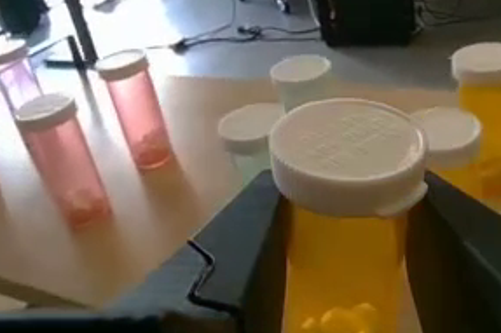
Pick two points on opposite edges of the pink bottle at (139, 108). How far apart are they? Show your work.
Real span ≈ 6.6 cm
Edges: (117, 52), (162, 164)
Span in the image = √((162 - 117)² + (164 - 52)²) = 121 px
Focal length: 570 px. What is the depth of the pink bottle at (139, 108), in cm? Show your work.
Distance = focal length × real span / span in the image = 570 × 6.6 / 121 = 31.1 cm
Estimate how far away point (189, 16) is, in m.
3.614
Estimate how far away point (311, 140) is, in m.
0.094
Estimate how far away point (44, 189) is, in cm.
30.6
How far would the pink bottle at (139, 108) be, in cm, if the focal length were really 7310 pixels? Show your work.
Distance = focal length × real span / span in the image = 7310 × 6.6 / 121 = 398.7 cm
